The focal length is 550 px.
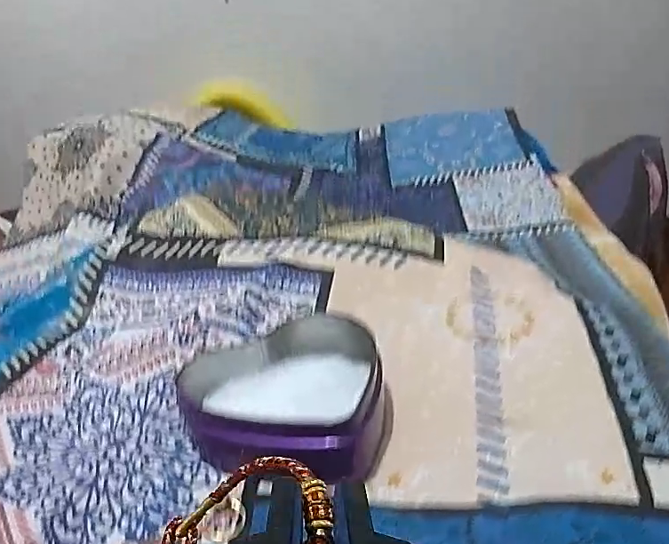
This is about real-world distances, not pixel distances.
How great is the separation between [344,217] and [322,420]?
0.246 meters

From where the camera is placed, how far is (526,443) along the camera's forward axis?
224 millimetres

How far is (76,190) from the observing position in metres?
0.637

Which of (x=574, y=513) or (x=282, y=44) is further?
(x=282, y=44)

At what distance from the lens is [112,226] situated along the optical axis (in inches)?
23.50

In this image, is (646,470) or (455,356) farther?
(455,356)

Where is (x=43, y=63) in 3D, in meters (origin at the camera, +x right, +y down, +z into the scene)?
(-0.853, -0.663, 1.406)

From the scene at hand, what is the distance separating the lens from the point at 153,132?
2.340ft

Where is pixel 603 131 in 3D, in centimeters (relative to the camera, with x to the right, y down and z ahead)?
(79.0, -44.1, 145.3)

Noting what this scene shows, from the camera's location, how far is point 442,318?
325mm

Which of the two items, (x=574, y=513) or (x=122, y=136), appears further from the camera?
(x=122, y=136)

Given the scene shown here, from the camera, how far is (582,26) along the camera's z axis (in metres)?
1.309

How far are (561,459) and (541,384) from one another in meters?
0.055

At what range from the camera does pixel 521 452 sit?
0.721ft

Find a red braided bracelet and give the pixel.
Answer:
[236,511]

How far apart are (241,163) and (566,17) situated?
1.090 metres

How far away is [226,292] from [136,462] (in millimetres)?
139

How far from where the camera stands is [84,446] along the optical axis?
0.251 m
